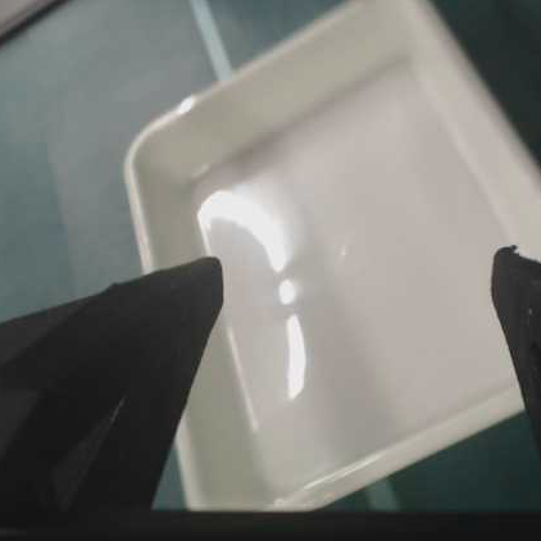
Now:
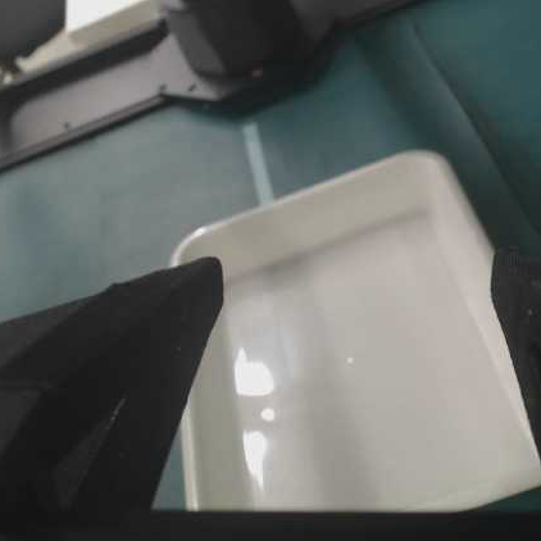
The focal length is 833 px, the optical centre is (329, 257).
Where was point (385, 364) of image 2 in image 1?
[384, 248]
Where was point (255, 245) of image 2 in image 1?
[216, 130]
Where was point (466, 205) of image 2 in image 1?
[452, 43]
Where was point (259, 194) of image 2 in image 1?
[215, 66]
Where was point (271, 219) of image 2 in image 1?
[232, 98]
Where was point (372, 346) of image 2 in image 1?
[366, 229]
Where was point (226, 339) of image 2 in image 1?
[201, 244]
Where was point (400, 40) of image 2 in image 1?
out of view
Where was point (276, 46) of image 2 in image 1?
out of view
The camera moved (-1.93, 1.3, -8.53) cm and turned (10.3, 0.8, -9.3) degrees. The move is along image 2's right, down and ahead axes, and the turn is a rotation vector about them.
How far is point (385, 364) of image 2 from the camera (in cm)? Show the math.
Match in image 1: (384, 248)
Lens distortion: small
Corrected for the turn = (384, 248) rotated by (-10.3, -0.8, 9.3) degrees = (362, 407)
Parallax in y = 407 - 364 = 43 px
Pixels from centre = 407 - 257 = 150 px
Depth = (focal length × move down - pixels from centre × move ahead) / parallax = (833 × 1.3 - 150 × (-8.53)) / 43 = (1082.9 - (-1279.5)) / 43 = 2362.4 / 43 = 54.9 cm
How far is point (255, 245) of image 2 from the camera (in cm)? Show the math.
Match in image 1: (216, 130)
Lens distortion: small
Corrected for the turn = (216, 130) rotated by (-10.3, -0.8, 9.3) degrees = (215, 263)
Parallax in x = 215 - 255 = -40 px
Pixels from centre = 215 - 329 = -114 px
Depth = (focal length × move right - pixels from centre × move ahead) / parallax = (833 × (-1.93) - (-114) × (-8.53)) / (-40) = (-1607.69 - 972.42) / (-40) = -2580.11 / (-40) = 64.5 cm
